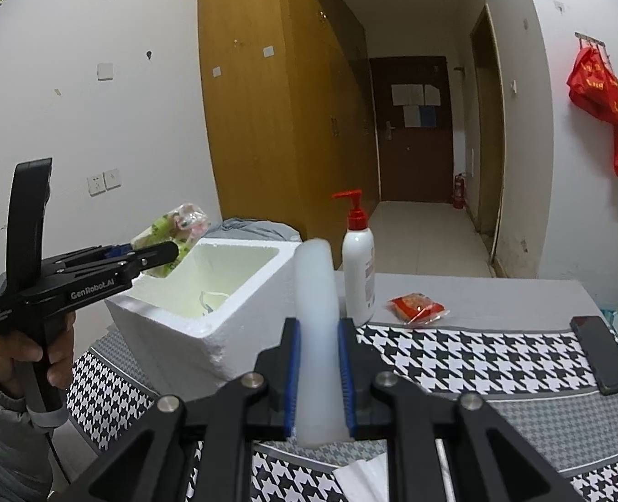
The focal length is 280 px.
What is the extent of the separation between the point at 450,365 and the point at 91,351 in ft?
2.01

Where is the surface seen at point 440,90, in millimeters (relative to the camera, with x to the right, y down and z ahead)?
(1687, -2092, 2903)

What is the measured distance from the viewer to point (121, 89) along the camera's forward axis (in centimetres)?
93.8

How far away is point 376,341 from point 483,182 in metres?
2.60

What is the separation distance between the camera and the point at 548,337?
291 millimetres

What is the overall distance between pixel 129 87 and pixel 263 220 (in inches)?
43.13

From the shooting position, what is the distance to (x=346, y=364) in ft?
0.30

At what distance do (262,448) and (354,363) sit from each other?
236mm

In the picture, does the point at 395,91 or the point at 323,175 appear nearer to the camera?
the point at 323,175

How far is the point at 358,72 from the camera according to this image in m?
2.56

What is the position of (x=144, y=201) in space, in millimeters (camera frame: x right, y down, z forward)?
(-816, -247, 1195)

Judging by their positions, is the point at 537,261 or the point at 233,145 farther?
the point at 233,145

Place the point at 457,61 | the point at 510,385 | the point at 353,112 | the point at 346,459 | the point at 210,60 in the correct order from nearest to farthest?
the point at 346,459, the point at 510,385, the point at 210,60, the point at 353,112, the point at 457,61

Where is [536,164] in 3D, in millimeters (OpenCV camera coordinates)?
(1143, -446, 1014)

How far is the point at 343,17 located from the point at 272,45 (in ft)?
5.14

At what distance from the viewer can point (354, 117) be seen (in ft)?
8.11

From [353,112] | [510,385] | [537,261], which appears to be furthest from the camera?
[353,112]

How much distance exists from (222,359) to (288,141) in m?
1.37

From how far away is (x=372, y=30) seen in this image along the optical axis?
2855 millimetres

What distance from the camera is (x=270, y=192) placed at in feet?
5.12

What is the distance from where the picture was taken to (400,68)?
2.98 meters

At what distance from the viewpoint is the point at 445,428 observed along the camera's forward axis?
62 millimetres

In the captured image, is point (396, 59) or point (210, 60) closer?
point (210, 60)
